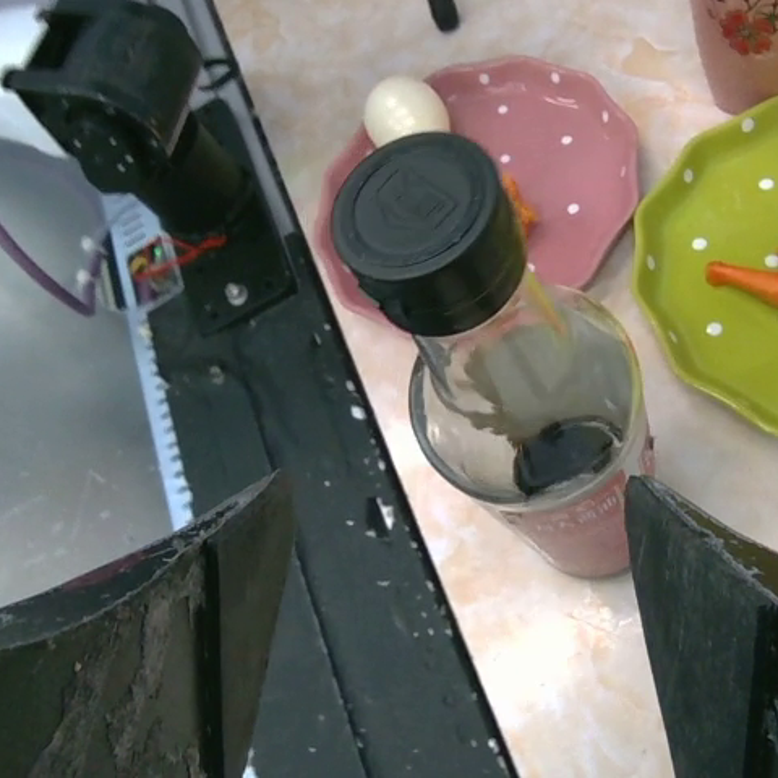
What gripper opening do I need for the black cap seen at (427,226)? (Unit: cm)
2.8 cm
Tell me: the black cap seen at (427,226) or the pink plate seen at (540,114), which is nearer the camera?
The black cap
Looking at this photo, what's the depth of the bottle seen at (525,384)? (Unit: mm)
156 mm
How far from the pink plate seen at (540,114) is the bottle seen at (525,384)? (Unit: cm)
32.3 cm
